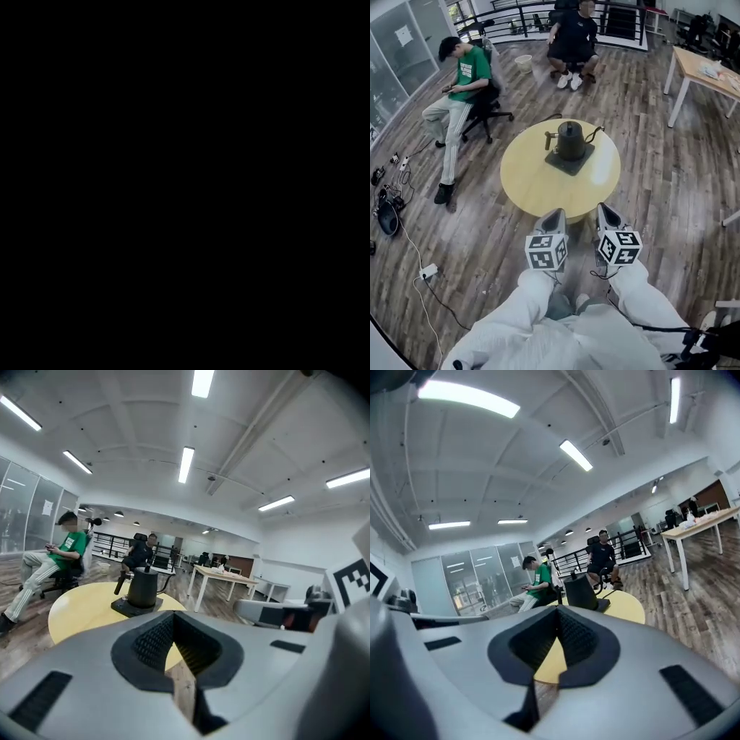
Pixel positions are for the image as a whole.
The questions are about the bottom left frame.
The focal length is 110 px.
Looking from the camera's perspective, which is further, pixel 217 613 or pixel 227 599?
pixel 227 599

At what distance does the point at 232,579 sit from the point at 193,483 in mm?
3470

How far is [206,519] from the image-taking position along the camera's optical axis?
4.057m

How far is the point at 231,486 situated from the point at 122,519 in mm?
4992

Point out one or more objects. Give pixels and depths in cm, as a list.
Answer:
- kettle (142, 587): 42.0 cm

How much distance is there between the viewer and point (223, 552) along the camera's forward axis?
235.54 inches

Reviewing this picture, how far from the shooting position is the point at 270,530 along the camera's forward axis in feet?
13.265

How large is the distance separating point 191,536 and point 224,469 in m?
3.514

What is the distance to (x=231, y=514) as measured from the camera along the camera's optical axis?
164.69 inches

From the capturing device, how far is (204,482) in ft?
11.125

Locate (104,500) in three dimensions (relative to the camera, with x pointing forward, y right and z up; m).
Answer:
(3.412, -3.177, 2.234)

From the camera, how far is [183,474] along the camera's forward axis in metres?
2.311

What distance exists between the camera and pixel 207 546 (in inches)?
231.75

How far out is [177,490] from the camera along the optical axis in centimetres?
377.2

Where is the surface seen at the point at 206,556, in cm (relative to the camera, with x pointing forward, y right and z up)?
(486.5, 95.3, -8.0)

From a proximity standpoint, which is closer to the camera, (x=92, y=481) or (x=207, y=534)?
(x=92, y=481)

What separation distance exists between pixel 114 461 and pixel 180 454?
2381 millimetres

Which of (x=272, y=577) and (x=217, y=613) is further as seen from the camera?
(x=272, y=577)
